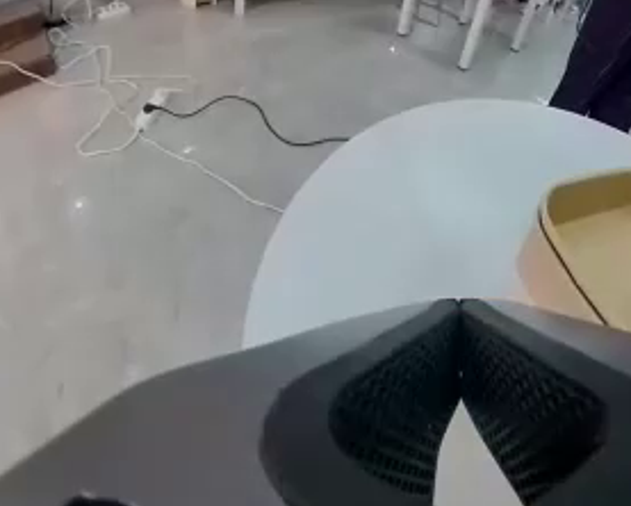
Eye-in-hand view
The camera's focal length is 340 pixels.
Camera-to-spot at (433, 117) range? Use a full sentence.
=> From the viewpoint of this photo, the spot at (433, 117) is 11.3 inches away.
Camera-to-spot at (217, 226) range? Use a full sentence.
=> From the viewpoint of this photo, the spot at (217, 226) is 39.3 inches away.
Camera-to-spot at (500, 270) range? Use a full sentence.
=> From the viewpoint of this photo, the spot at (500, 270) is 8.2 inches away.
Camera-to-spot at (429, 117) range? Use a full sentence.
=> From the viewpoint of this photo, the spot at (429, 117) is 11.3 inches away.
